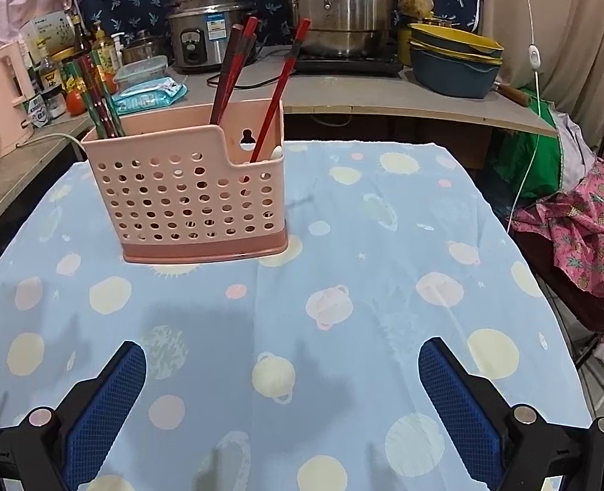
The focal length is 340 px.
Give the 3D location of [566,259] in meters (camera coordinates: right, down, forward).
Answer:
(0.671, 0.031, 0.666)

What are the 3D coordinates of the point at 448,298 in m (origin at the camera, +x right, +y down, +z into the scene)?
(0.141, 0.050, 0.302)

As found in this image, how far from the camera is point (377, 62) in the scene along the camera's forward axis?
0.721 m

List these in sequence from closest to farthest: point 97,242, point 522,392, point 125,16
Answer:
point 522,392 → point 97,242 → point 125,16

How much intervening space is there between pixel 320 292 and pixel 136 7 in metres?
1.252

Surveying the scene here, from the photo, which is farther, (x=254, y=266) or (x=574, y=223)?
(x=574, y=223)

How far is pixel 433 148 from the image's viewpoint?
53.9cm

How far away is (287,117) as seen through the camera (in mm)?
642

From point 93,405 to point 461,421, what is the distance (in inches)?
3.78

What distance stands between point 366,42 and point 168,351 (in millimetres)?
791

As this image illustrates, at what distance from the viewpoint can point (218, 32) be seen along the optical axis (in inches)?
29.52

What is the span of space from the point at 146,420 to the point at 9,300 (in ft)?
0.824

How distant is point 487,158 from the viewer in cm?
80.4

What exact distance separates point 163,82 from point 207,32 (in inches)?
8.11

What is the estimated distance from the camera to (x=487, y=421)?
63 millimetres

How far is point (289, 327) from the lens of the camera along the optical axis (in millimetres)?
284

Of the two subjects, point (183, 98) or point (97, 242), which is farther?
point (183, 98)

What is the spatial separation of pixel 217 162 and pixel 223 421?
0.209 metres

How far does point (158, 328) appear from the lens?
0.919 feet

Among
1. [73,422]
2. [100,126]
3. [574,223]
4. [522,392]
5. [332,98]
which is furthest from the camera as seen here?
[574,223]

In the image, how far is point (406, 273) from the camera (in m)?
0.327

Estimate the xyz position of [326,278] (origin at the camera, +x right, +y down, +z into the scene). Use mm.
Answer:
(24, 31, 324)
